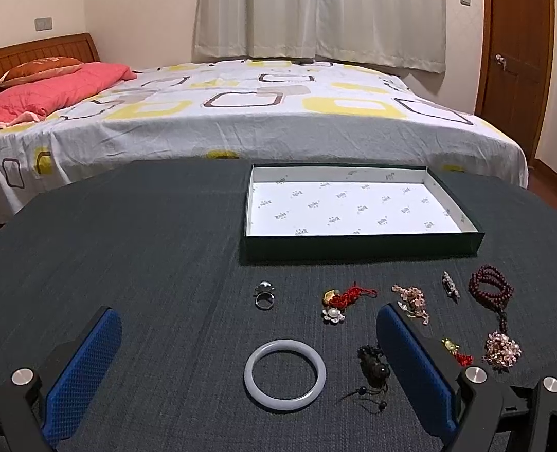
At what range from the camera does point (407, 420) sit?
8.29 inches

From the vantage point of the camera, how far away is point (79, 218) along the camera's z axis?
17.92 inches

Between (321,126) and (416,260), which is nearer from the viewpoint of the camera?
(416,260)

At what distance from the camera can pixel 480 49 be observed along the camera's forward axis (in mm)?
1680

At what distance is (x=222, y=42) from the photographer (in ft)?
5.771

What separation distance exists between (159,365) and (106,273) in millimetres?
160

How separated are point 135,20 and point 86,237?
6.801ft

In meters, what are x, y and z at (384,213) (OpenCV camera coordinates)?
(0.164, -0.019, 0.469)

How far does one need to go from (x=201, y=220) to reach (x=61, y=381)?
399 millimetres

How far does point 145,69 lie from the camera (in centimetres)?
190.1

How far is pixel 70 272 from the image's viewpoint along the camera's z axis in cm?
34.2

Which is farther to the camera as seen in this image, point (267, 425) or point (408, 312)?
point (408, 312)

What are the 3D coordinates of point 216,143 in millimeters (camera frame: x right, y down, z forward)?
(-144, -195, 712)

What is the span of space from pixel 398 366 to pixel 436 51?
89.60 inches

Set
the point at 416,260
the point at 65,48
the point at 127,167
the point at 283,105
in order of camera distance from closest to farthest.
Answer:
the point at 416,260 < the point at 127,167 < the point at 283,105 < the point at 65,48

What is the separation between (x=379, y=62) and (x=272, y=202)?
176.0cm

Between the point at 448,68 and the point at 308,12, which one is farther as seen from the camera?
the point at 448,68

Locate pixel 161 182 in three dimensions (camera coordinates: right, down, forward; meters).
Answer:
(-0.222, -0.083, 0.570)

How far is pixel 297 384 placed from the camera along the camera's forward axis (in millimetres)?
244

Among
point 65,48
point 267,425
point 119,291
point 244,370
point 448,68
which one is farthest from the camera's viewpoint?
point 448,68

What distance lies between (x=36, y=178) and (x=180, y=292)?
78.3cm

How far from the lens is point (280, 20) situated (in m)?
1.661

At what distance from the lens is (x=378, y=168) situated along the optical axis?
0.540 m
